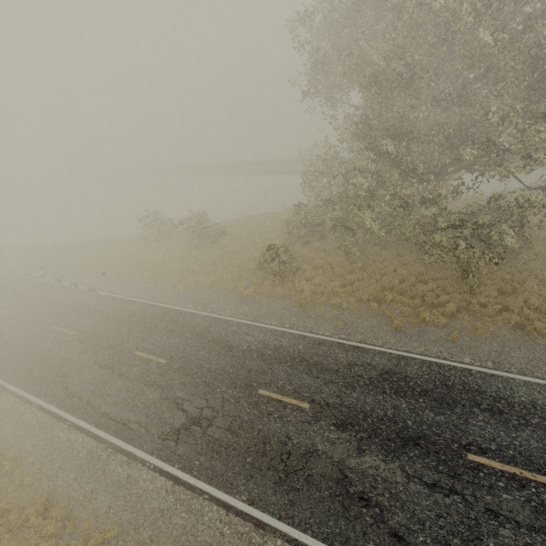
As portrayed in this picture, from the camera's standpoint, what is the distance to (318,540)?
25.1 feet

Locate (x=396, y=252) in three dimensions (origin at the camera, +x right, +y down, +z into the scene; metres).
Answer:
(8.54, -1.39, 18.91)

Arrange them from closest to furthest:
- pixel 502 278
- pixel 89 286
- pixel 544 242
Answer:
pixel 502 278, pixel 544 242, pixel 89 286

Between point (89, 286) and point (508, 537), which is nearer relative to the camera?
point (508, 537)

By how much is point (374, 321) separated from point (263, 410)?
7.11 m

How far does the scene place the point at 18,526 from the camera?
30.1 ft

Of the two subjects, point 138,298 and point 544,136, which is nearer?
point 544,136

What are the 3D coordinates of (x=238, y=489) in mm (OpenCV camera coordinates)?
(-1128, 7062, 8914)

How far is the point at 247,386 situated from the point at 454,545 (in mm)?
7766

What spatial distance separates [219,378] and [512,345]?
1281 cm

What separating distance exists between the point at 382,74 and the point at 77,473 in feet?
63.6

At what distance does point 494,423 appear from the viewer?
30.2ft

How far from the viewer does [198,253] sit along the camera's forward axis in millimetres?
22953

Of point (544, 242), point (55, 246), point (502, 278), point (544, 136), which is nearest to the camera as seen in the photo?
point (544, 136)

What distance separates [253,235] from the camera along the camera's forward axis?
77.4 feet

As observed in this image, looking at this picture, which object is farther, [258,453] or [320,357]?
[320,357]

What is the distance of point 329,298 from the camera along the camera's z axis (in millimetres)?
16000

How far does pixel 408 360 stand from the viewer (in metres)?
11.7

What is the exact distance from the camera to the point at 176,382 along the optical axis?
1253cm

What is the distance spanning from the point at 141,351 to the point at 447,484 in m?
13.9

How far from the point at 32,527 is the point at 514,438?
52.7 feet
